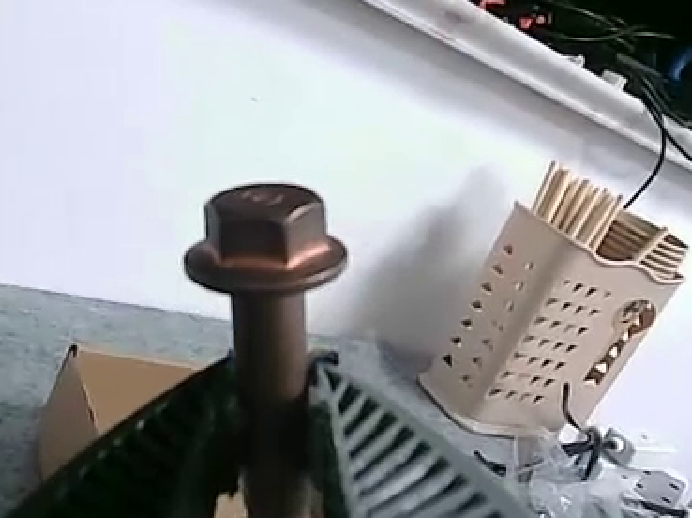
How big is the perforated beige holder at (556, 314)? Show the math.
Real size ≈ 15.0 cm
Edges: (493, 433), (593, 254)
Size in the image = √((593 - 493)² + (433 - 254)²) = 205 px
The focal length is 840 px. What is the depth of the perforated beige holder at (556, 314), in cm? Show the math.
Depth = focal length × real size / size in the image = 840 × 15.0 / 205 = 61.5 cm
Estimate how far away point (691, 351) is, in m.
0.95
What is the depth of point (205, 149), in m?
0.53
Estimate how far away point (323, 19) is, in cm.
52.5
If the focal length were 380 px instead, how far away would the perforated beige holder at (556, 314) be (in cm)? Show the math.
Depth = focal length × real size / size in the image = 380 × 15.0 / 205 = 27.8 cm
